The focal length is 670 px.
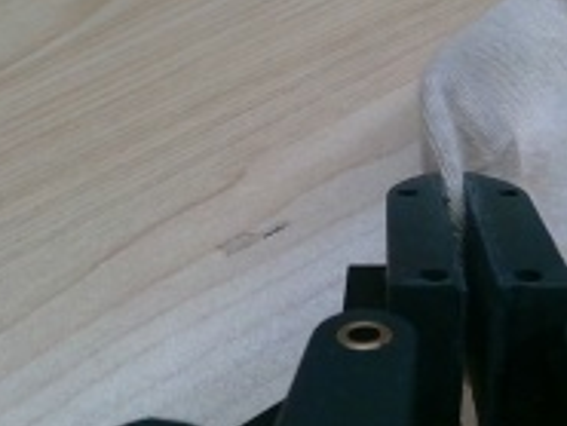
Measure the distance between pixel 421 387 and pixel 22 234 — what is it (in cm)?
13.8

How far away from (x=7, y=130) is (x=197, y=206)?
0.213ft

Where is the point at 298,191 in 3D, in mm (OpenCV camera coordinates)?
(5, -6, 186)

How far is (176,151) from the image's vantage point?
0.198 metres

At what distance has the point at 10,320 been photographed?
0.569 ft

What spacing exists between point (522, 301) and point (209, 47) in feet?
0.553

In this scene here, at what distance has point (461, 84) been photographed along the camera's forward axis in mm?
140

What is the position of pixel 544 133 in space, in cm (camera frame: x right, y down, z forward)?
(5.4, -1.6, 13.1)

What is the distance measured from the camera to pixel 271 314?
6.57 inches

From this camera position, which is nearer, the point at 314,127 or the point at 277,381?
the point at 277,381

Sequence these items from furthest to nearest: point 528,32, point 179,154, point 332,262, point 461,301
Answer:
point 179,154 → point 332,262 → point 528,32 → point 461,301

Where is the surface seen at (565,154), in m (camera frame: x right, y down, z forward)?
(0.056, -0.012, 0.126)

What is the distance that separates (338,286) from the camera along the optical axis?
0.554ft

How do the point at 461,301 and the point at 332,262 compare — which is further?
the point at 332,262

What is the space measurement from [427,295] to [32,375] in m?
0.118

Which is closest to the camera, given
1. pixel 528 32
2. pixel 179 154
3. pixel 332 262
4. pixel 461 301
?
pixel 461 301

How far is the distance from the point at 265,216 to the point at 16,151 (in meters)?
0.076

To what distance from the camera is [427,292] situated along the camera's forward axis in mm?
78

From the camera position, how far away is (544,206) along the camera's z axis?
0.117m

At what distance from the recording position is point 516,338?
0.074m

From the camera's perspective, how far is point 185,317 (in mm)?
169

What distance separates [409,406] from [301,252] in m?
0.114
